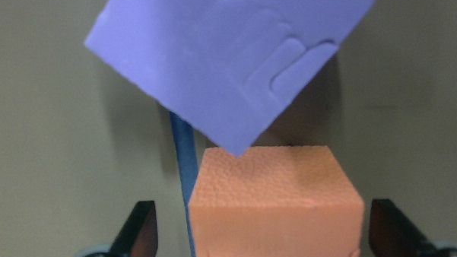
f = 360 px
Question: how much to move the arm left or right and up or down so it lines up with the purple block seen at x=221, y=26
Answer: 0.6 inches to the left; 3.0 inches up.

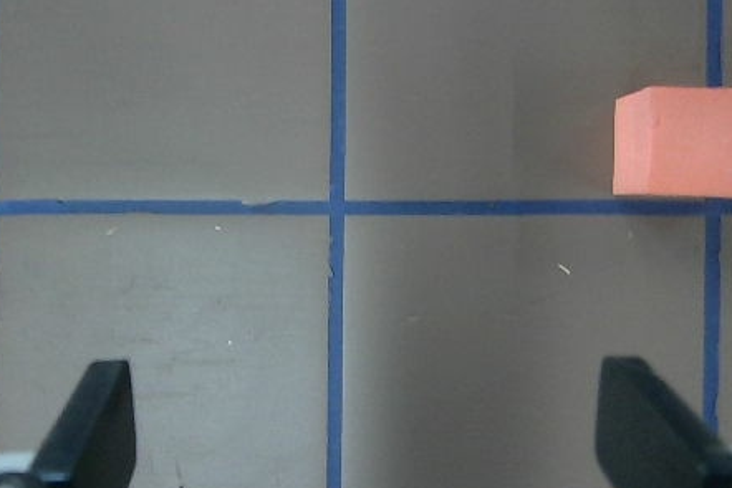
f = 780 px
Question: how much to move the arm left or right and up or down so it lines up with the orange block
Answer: 7.7 inches to the right; 0.4 inches up.

